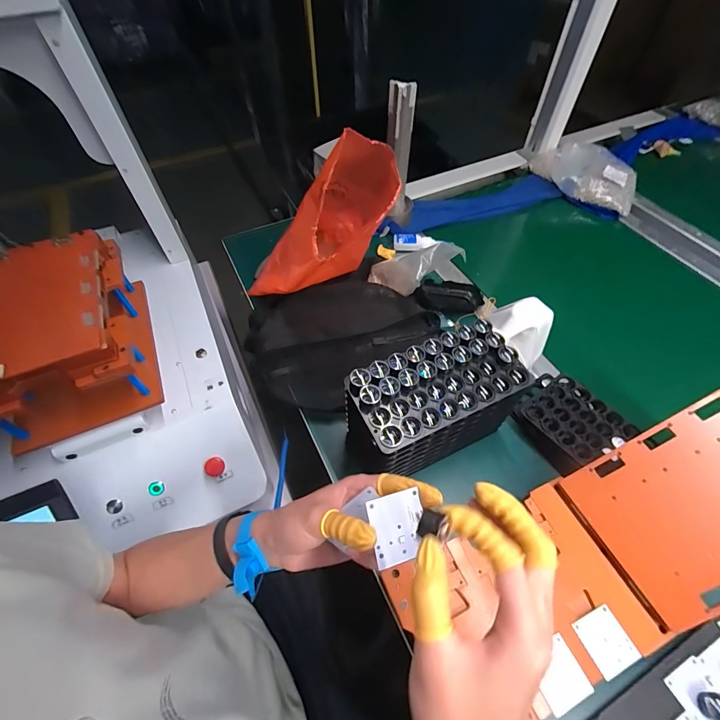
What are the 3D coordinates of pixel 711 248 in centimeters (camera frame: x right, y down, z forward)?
(71.2, -22.6, 74.3)

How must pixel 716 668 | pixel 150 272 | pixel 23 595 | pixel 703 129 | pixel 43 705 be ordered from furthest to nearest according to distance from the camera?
pixel 703 129 → pixel 150 272 → pixel 716 668 → pixel 23 595 → pixel 43 705

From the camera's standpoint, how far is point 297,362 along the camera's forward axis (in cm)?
57.6

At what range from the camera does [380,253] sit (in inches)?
28.66

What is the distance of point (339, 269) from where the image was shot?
2.123 ft

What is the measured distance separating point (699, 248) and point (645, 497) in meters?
0.642

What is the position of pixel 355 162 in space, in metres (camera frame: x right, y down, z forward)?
(-0.007, -0.296, 0.549)

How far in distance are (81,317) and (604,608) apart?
0.672 m

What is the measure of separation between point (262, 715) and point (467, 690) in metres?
0.325

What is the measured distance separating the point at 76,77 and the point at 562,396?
2.644 ft

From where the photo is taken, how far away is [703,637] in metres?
0.382

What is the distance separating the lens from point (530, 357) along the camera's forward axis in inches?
20.61

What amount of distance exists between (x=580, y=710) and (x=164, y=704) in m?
0.383

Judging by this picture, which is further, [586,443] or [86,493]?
[86,493]

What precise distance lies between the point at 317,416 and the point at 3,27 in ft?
1.992

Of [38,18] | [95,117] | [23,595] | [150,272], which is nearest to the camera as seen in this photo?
[23,595]

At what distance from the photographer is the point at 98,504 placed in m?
0.533

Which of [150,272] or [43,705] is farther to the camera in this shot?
[150,272]

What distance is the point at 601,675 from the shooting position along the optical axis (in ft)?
1.128

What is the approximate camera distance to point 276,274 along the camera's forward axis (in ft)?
1.921

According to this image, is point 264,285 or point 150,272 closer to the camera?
point 264,285

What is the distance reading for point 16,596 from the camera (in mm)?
240

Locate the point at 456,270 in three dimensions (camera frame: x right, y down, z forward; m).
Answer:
(0.188, -0.175, 0.714)
